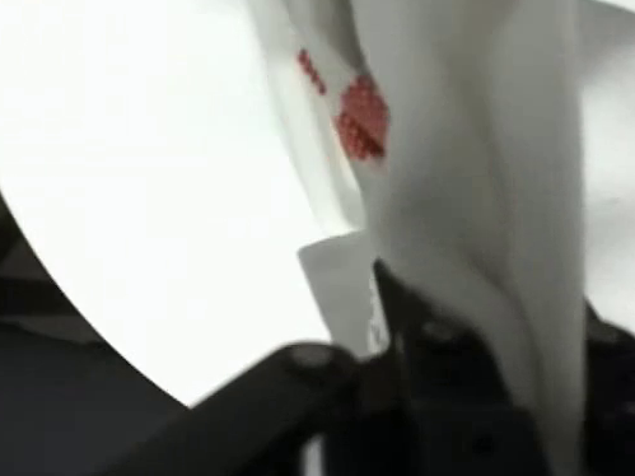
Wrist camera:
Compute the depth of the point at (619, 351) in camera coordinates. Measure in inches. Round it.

5 in

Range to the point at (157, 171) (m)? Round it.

0.40 m

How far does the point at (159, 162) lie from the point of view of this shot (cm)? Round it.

40 cm

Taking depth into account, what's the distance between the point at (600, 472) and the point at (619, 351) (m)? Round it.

0.02 m

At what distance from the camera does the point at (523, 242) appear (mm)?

127 mm

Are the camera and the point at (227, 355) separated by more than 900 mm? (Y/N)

N

